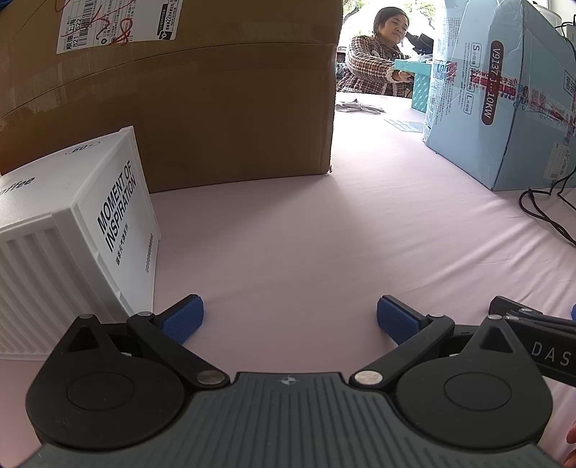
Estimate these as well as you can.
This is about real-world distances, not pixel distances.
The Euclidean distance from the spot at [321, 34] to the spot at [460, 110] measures twenty-five centimetres.
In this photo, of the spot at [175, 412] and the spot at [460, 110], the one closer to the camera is the spot at [175, 412].
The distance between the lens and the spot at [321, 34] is twenty centimetres.
